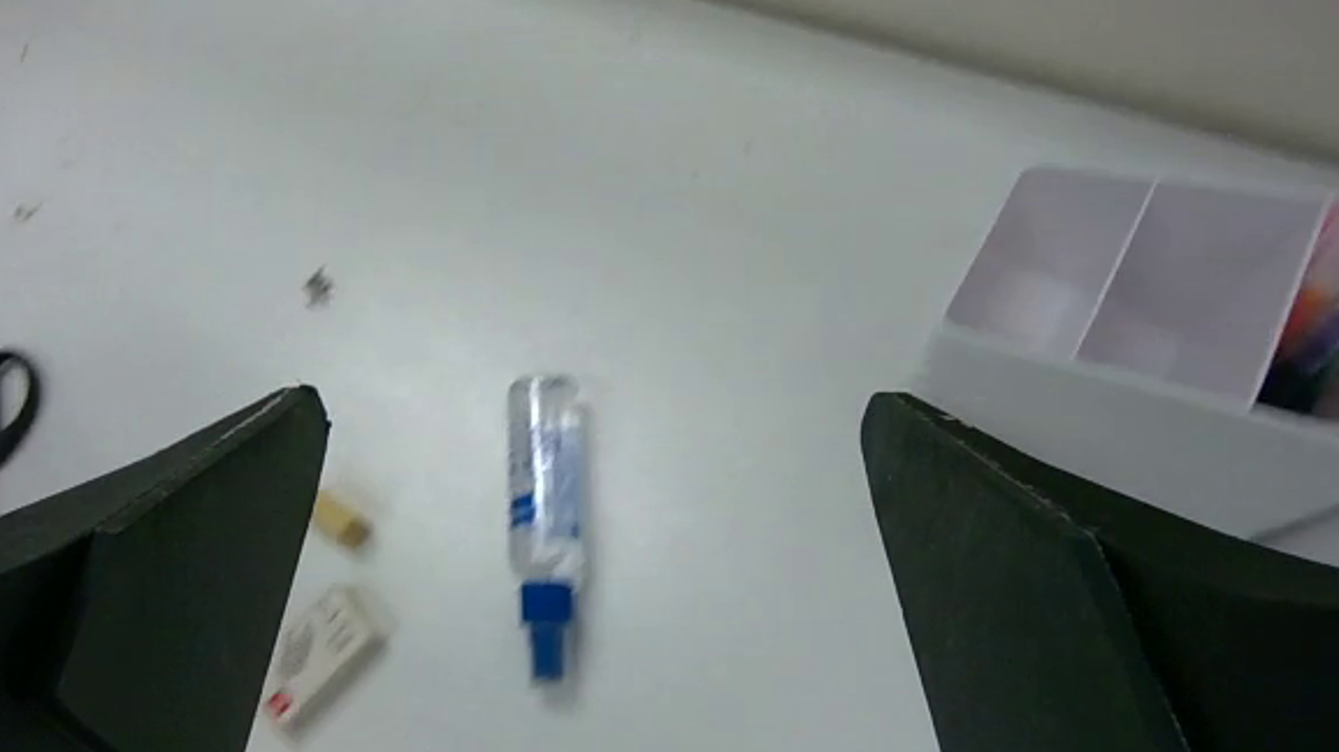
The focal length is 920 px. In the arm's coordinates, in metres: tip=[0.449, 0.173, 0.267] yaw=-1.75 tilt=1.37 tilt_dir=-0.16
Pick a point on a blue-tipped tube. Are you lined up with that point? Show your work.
Blue-tipped tube: pixel (546, 518)
Spot straight below the gripper: (661, 644)
Offset right in the image ≈ -0.045 m
Offset up in the image ≈ 0.047 m
Image right, in the arm's axes = (cos(yaw), sin(yaw)) = (cos(-1.75), sin(-1.75)) = (-0.178, -0.984)
Image up, in the arm's axes = (-sin(yaw), cos(yaw)) = (0.984, -0.178)
Move = offset right × image right + offset up × image up = -0.045 × (-0.178, -0.984) + 0.047 × (0.984, -0.178) = (0.054, 0.036) m
Target = tip + move = (0.449, 0.173) + (0.054, 0.036) = (0.503, 0.209) m
Distance to move = √(0.054² + 0.036²) = 0.065 m
Lined up (within 0.02 m)? 0.065 ≥ 0.02, so no
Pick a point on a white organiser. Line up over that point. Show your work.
White organiser: pixel (1154, 309)
Spot straight below the gripper: (661, 644)
Offset right in the image ≈ 0.223 m
Offset up in the image ≈ 0.131 m
Image right, in the arm's axes = (cos(yaw), sin(yaw)) = (cos(-1.75), sin(-1.75)) = (-0.178, -0.984)
Image up, in the arm's axes = (-sin(yaw), cos(yaw)) = (0.984, -0.178)
Move = offset right × image right + offset up × image up = 0.223 × (-0.178, -0.984) + 0.131 × (0.984, -0.178) = (0.089, -0.243) m
Target = tip + move = (0.449, 0.173) + (0.089, -0.243) = (0.538, -0.070) m
Distance to move = √(0.089² + (-0.243)²) = 0.259 m
Lined up before moving (within 0.02 m)? 0.259 ≥ 0.02, so no
